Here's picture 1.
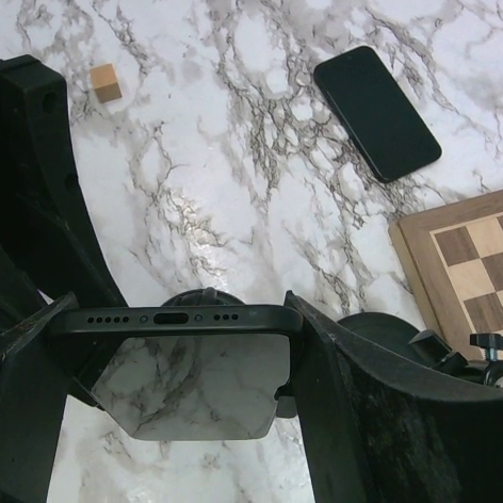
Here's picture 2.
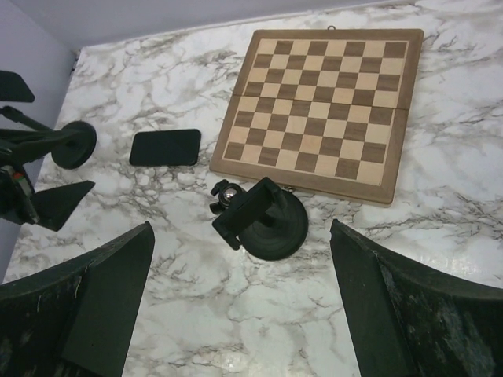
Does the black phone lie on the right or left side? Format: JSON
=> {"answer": "left"}
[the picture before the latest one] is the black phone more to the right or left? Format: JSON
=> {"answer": "right"}
